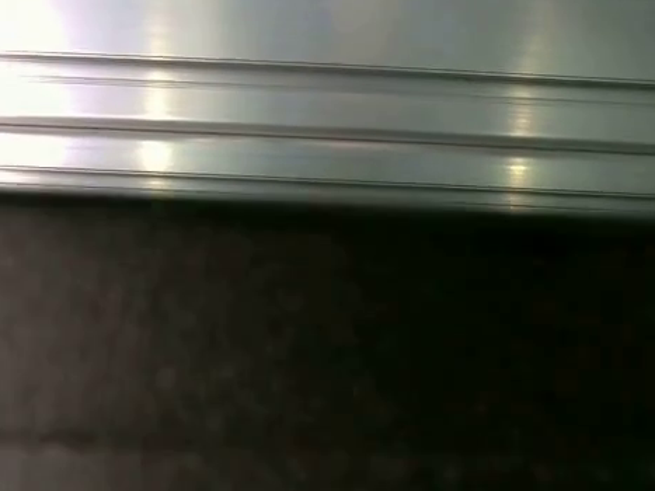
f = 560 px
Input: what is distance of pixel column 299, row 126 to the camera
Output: about 19.1 centimeters
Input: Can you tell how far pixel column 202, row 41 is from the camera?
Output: about 18.6 centimeters
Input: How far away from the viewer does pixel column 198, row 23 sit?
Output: about 18.6 centimeters
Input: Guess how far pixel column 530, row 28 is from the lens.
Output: about 19.0 centimeters
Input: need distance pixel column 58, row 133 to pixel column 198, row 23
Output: about 6.4 centimeters
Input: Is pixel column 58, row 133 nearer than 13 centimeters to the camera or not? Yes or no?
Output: no
